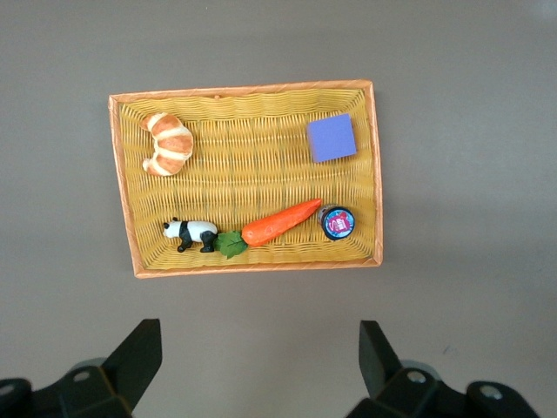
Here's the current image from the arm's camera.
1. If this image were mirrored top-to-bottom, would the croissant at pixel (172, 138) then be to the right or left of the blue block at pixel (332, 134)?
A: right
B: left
B
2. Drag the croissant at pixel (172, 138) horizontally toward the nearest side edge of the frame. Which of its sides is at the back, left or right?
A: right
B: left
A
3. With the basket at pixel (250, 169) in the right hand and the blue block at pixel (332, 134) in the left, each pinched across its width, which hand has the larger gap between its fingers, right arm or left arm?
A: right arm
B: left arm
A
